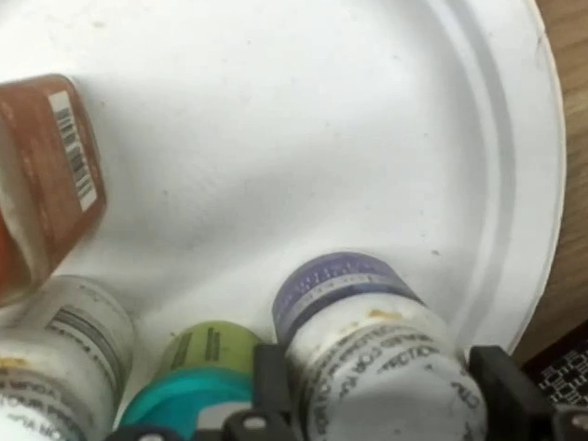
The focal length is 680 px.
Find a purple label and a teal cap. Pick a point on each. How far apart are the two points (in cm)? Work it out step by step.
Purple label: pixel (341, 295), depth ≈ 17.2 cm
Teal cap: pixel (187, 392), depth ≈ 16.8 cm
Difference in the image plane ≈ 4.5 cm
Depth difference = 17.2 − 16.8 = 0.4 cm
Total distance = √(difference in the image plane² + depth difference²) = √(4.5² + 0.4²) = 4.5 cm
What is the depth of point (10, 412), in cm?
14.5
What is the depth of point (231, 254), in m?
0.22
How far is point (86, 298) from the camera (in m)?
0.20
